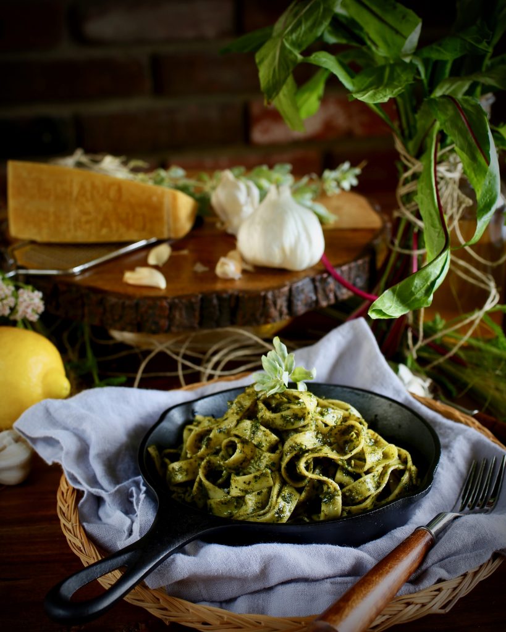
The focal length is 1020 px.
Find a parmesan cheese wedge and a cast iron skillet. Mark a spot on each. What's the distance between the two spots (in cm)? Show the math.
Parmesan cheese wedge: pixel (91, 206), depth ≈ 81.3 cm
Cast iron skillet: pixel (243, 531), depth ≈ 52.8 cm
Offset in the image plane ≈ 23.4 cm
Depth offset = 81.3 − 52.8 = 28.5 cm
Total distance = √(offset in the image plane² + depth offset²) = √(23.4² + 28.5²) = 36.9 cm
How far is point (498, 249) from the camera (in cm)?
73.7
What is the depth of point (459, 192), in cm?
69.8
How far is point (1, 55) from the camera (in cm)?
114.2
